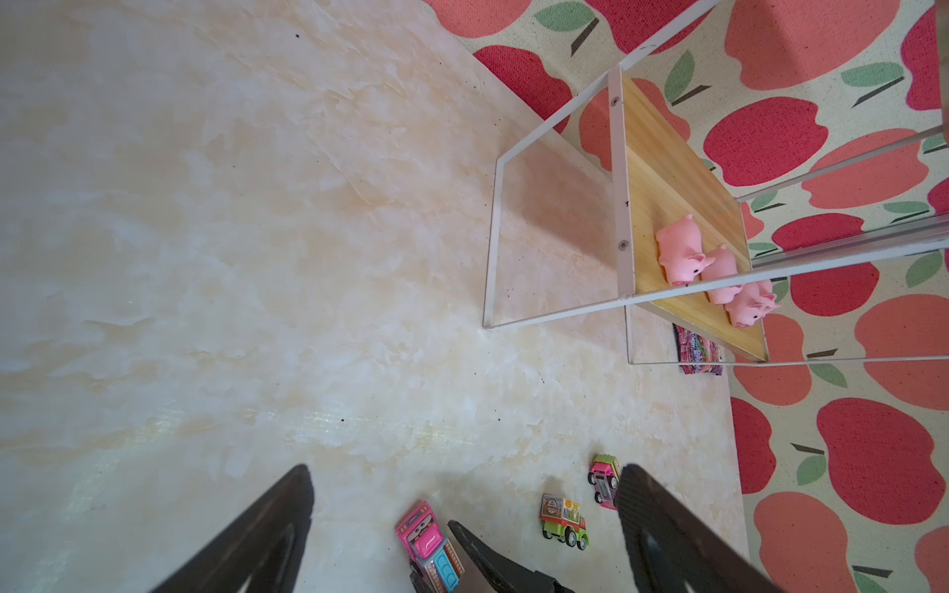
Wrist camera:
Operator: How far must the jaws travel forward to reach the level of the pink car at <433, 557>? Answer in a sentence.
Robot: The remaining forward travel before the fingers are even with the pink car at <433, 557> is 7.8 cm.
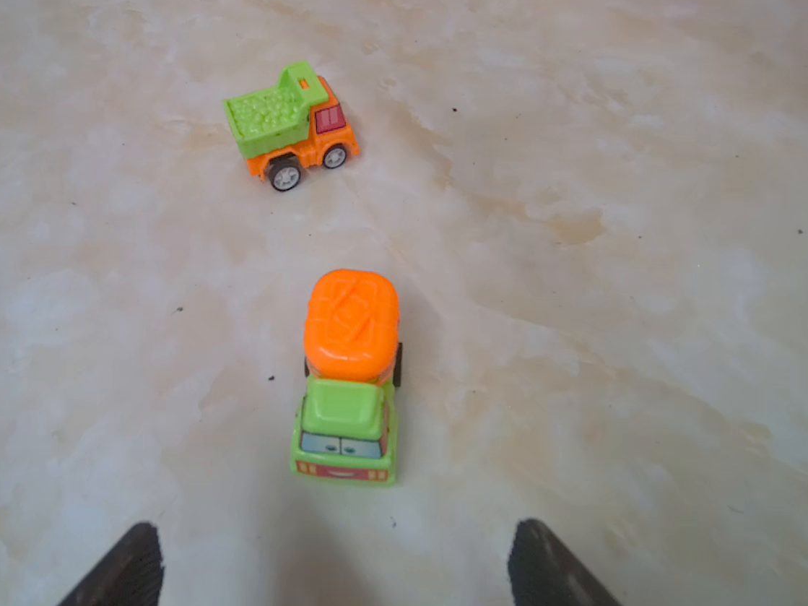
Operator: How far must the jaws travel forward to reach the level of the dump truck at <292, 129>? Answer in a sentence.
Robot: The remaining forward travel before the fingers are even with the dump truck at <292, 129> is 12.6 cm.
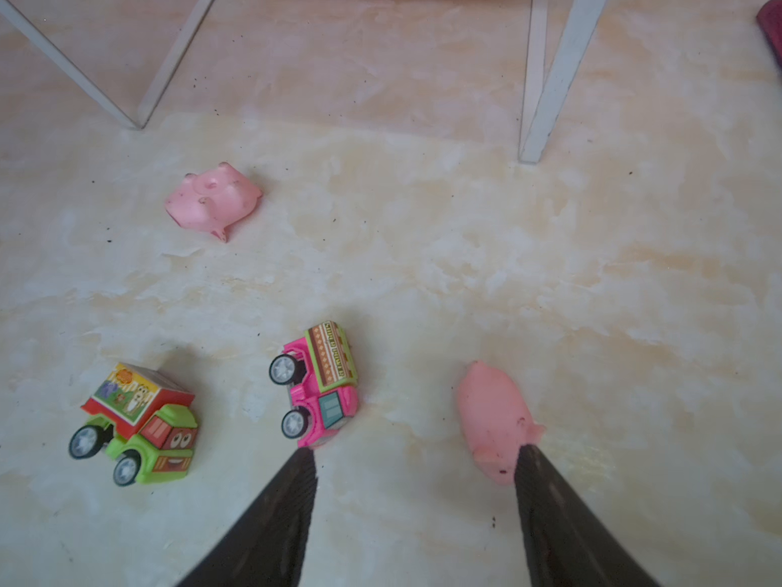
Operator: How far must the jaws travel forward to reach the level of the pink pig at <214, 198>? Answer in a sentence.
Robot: The remaining forward travel before the fingers are even with the pink pig at <214, 198> is 12.9 cm.
